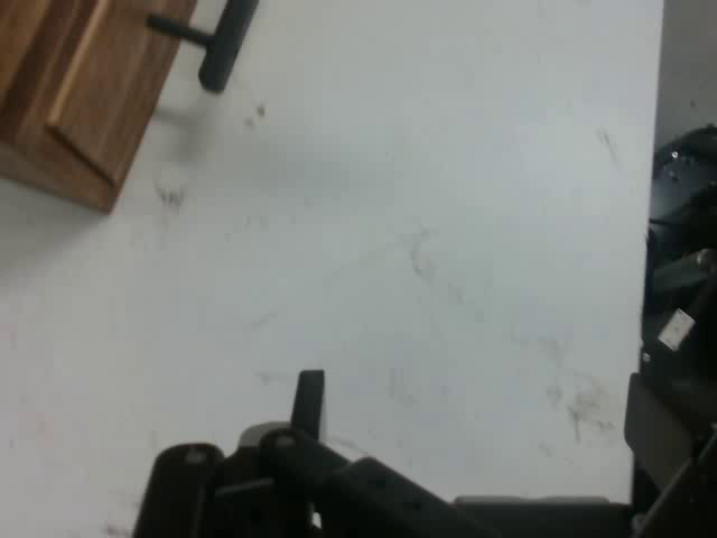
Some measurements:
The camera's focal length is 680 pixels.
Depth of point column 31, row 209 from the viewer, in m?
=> 0.444 m.
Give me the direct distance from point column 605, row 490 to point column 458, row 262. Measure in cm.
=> 16.9 cm.
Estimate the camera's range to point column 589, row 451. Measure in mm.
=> 432 mm.
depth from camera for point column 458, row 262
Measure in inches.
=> 17.8 in.
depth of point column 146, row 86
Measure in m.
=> 0.433 m.
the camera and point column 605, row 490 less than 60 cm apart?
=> Yes.
